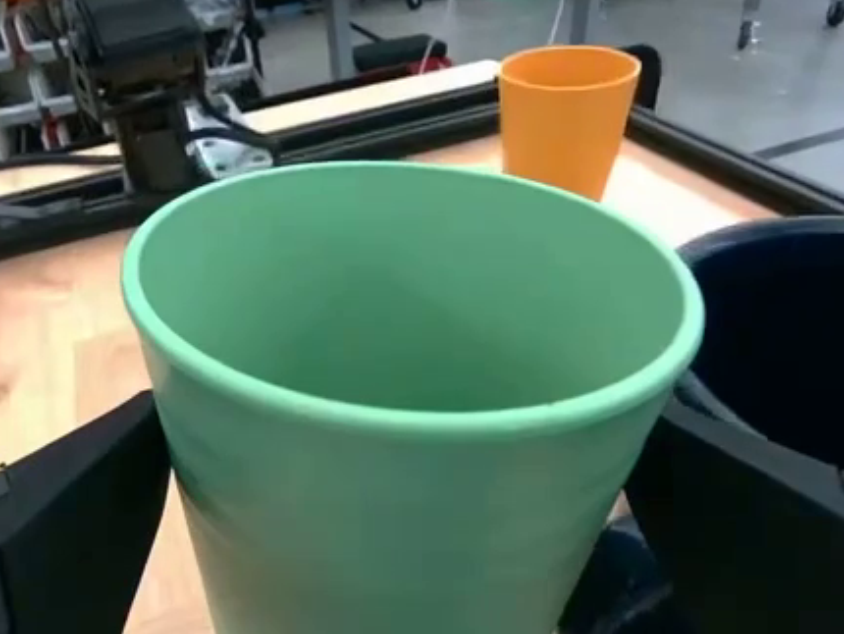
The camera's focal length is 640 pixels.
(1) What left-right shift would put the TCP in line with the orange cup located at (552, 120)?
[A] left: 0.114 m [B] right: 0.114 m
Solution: [B]
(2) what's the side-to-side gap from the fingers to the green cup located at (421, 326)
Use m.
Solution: right: 0.008 m
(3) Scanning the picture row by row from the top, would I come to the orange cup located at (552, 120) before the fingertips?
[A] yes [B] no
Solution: [A]
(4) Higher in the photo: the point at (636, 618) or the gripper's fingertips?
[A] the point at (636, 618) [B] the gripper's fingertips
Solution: [B]
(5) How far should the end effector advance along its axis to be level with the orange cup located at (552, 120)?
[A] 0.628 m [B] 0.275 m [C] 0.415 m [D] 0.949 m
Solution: [B]
